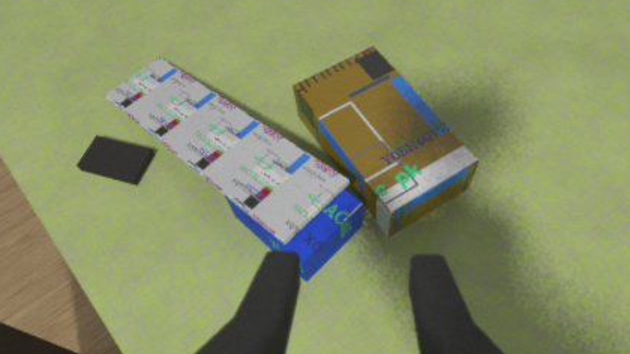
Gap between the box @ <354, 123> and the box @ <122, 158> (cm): 12.1 cm
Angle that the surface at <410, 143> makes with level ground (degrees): 0 degrees
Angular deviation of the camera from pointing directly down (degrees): 31 degrees
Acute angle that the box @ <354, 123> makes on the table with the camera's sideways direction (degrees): 59 degrees
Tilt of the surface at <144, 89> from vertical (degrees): 78 degrees
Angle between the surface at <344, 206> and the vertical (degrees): 89 degrees
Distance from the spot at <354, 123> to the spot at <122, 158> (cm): 18.9 cm
